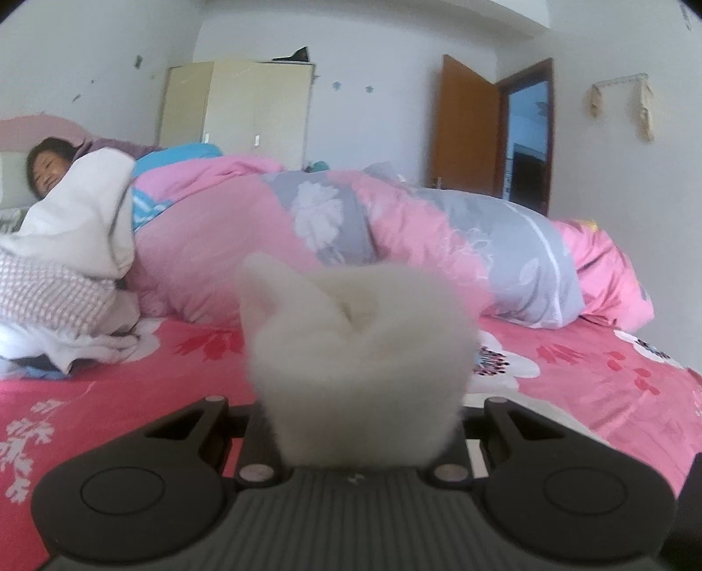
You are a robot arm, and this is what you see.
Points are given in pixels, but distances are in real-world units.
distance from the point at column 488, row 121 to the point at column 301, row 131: 5 ft
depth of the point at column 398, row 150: 8 ft
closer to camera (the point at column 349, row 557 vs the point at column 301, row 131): The point at column 349, row 557
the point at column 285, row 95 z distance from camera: 6 ft
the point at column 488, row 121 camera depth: 8 ft
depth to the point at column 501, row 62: 7 ft
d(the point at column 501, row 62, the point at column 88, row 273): 11 ft
